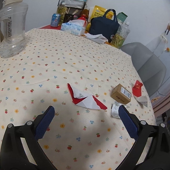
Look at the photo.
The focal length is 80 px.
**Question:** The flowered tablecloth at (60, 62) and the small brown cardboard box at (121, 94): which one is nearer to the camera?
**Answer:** small brown cardboard box

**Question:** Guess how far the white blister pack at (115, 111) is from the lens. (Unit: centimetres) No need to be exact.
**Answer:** 16

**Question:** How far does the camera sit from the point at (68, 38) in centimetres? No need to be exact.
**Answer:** 35

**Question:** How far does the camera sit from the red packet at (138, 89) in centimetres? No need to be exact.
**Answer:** 25

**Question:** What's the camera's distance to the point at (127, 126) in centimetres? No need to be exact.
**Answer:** 8

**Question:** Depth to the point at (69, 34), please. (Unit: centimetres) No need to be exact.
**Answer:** 39

